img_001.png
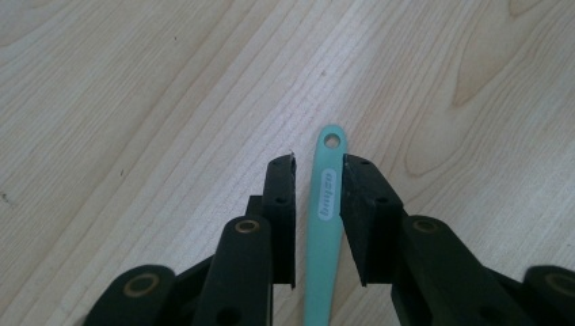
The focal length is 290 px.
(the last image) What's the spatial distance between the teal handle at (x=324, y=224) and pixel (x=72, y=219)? It's about 13.4 centimeters.
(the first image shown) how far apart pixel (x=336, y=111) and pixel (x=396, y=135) Somewhere around 3.2 centimeters.
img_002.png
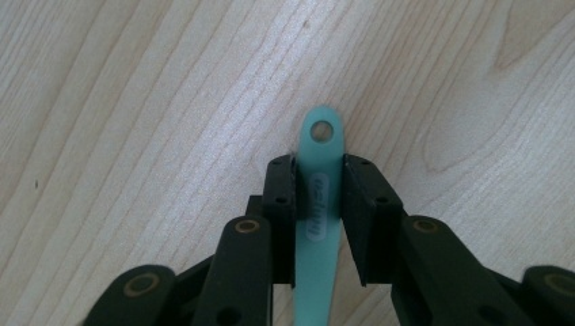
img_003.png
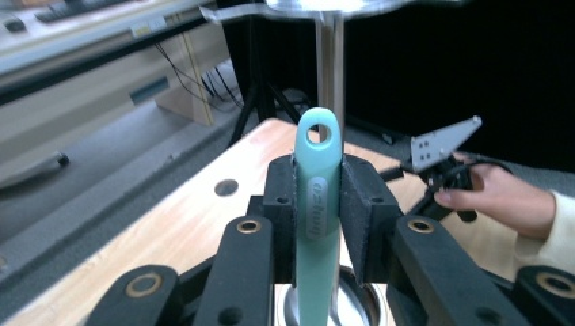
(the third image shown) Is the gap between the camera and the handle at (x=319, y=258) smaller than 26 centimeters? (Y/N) Y
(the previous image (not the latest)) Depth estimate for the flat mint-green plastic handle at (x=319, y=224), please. That's 9.2 centimeters.
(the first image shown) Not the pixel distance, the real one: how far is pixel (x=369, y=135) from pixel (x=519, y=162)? About 7.2 centimeters.
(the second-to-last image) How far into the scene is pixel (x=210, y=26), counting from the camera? The camera is 10.3 centimeters from pixel (x=210, y=26).
